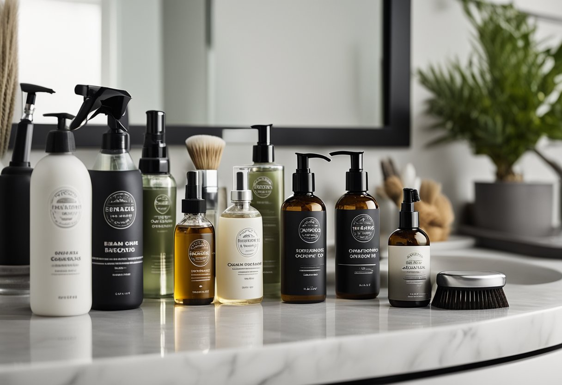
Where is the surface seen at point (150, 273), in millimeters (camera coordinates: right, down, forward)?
(-164, 102, 692)

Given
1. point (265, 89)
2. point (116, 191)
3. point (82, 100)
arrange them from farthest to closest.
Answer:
1. point (265, 89)
2. point (82, 100)
3. point (116, 191)

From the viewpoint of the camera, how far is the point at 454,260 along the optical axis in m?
0.96

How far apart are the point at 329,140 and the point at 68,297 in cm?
64

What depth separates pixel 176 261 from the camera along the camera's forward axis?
2.15 feet

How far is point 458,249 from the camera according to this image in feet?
3.58

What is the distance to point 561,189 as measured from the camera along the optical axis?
1504 millimetres

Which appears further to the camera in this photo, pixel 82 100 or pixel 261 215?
pixel 82 100

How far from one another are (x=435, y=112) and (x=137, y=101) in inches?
25.0

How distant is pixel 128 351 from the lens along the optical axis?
1.47ft

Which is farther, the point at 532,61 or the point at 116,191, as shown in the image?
the point at 532,61

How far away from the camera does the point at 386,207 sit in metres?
1.09

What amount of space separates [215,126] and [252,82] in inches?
4.6

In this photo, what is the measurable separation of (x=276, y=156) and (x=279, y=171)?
34cm

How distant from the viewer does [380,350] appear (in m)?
0.49

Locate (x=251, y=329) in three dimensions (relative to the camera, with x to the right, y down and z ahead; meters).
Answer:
(-0.03, 0.13, 0.53)

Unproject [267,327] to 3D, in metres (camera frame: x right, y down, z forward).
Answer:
(-0.01, 0.13, 0.54)

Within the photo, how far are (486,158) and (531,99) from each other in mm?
218

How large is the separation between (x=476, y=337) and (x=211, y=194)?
370mm

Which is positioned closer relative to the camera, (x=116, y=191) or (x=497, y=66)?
(x=116, y=191)

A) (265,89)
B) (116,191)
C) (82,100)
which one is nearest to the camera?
(116,191)

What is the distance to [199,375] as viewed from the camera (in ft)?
1.43

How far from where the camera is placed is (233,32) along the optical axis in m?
1.03
